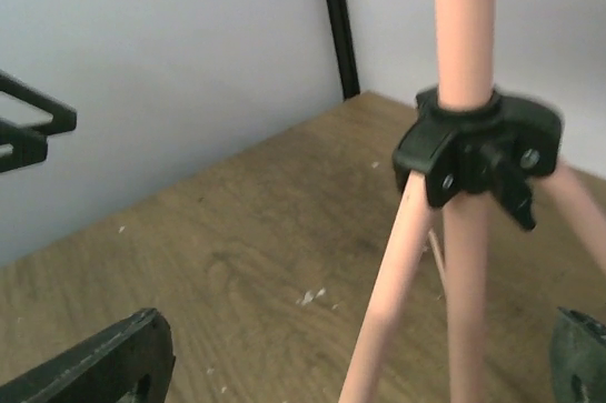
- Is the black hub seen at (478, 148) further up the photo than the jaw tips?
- Yes.
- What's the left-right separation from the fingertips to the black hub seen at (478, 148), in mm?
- 39 mm right.
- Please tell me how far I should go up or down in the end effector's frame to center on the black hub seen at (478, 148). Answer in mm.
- 20 mm up.
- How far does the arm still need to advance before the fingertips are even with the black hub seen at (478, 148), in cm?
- About 6.3 cm.
